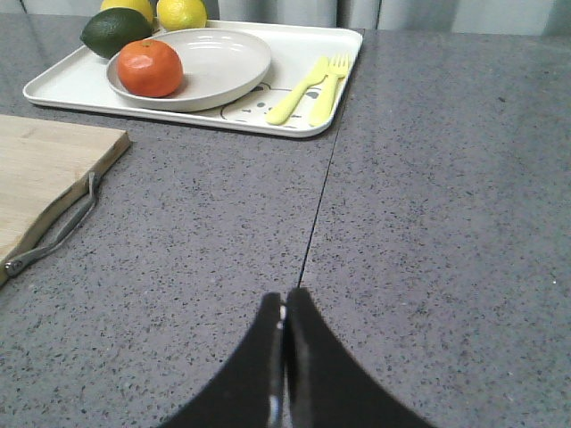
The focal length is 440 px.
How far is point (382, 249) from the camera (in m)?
0.336
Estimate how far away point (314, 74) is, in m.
0.540
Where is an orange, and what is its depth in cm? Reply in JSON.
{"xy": [149, 66], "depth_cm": 47.7}
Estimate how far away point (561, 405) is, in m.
0.245
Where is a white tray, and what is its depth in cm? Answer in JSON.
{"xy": [76, 85], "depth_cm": 55.7}
